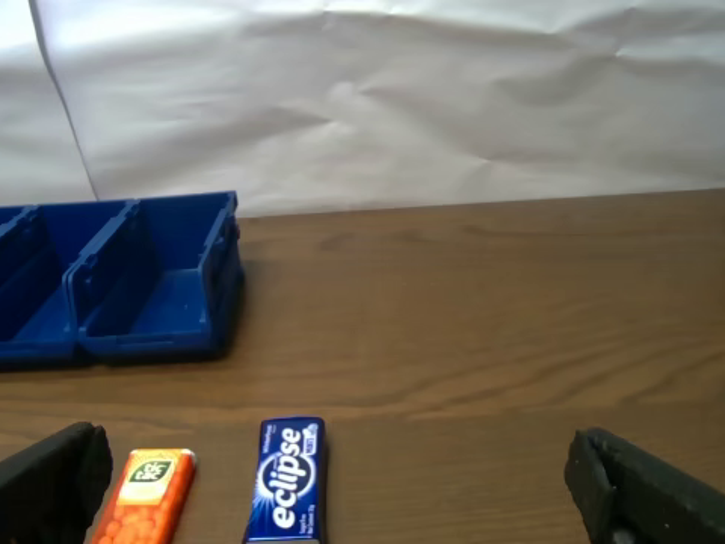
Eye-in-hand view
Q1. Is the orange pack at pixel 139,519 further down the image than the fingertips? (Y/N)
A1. Y

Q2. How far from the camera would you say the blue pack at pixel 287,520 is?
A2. 24.0 cm

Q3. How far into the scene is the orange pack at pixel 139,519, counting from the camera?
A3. 25.2 cm

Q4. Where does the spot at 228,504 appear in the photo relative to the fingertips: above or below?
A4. below

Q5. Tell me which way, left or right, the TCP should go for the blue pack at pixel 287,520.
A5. left

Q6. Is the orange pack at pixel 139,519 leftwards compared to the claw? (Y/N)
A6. Y

